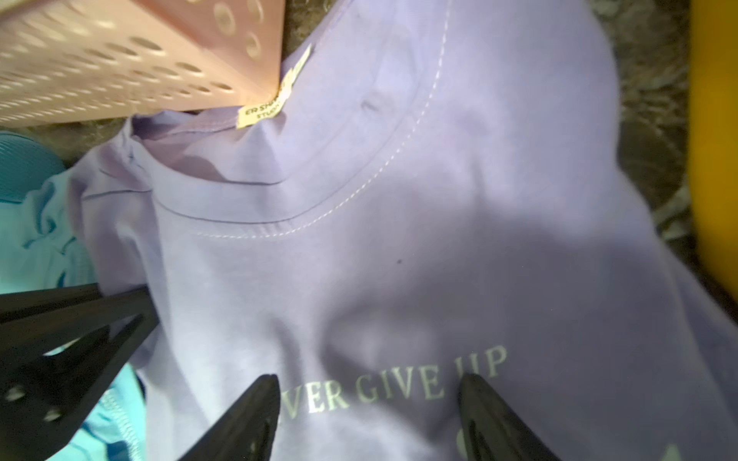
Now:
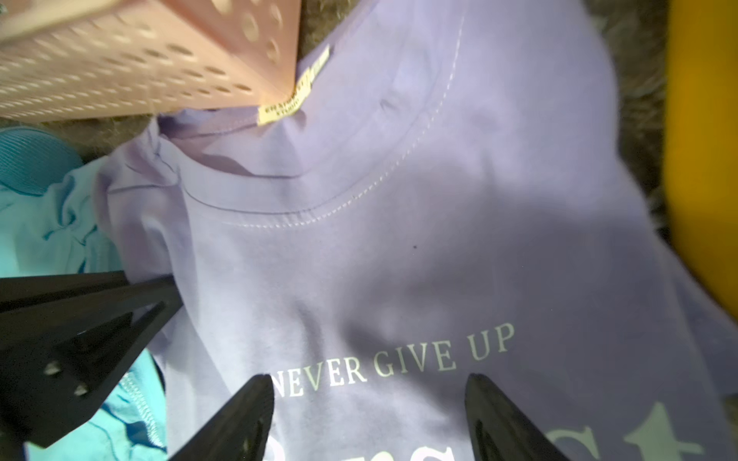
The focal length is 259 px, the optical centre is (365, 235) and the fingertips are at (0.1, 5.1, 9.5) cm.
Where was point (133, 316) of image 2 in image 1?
[111, 331]
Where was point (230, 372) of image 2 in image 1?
[202, 395]
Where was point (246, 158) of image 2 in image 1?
[221, 163]
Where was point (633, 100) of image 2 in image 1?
[650, 91]
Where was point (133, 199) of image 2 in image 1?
[107, 206]
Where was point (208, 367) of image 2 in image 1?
[185, 387]
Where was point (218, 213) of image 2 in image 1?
[189, 223]
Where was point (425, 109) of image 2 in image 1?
[410, 111]
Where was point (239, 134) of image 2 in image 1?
[215, 137]
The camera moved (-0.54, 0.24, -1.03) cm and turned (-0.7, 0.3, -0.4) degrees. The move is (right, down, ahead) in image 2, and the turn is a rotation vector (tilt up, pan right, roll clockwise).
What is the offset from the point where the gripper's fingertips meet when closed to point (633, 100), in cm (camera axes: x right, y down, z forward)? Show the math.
Match in image 1: (650, 91)
Lens distortion: small
With the camera's turn undone = (650, 91) rotated by (0.7, -0.3, 0.4) degrees = (650, 90)
Disparity in x = 650 - 633 = 17 px
Pixels from centre = 650 - 365 = 285 px
Depth = (focal length · move right - pixels from centre · move ahead) / disparity = (259 · (-0.54) - 285 · (-1.03)) / 17 = (-139.86 - (-293.55)) / 17 = 153.69 / 17 = 9.0 cm
Right of the camera ≈ 9.3 cm
Down from the camera ≈ -4.4 cm
Offset = (right, down, depth) - fingertips = (9.3, -4.4, 9.0) - (0.1, 5.1, 9.5) = (9.2, -9.5, -0.5) cm
Between the fingers? no
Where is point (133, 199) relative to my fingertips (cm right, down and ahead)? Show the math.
Match in image 1: (107, 206)
Lens distortion: small
With the camera's turn undone = (107, 206) rotated by (0.7, -0.3, 0.4) degrees = (104, 201)
Disparity in x = 104 - 133 = -29 px
Pixels from centre = 104 - 365 = -261 px
Depth = (focal length · move right - pixels from centre · move ahead) / disparity = (259 · (-0.54) - (-261) · (-1.03)) / (-29) = (-139.86 - 268.83) / (-29) = -408.69 / (-29) = 14.1 cm
Right of the camera ≈ -12.7 cm
Down from the camera ≈ -1.8 cm
Offset = (right, down, depth) - fingertips = (-12.7, -1.8, 14.1) - (0.1, 5.1, 9.5) = (-12.8, -6.9, 4.6) cm
Between the fingers? no
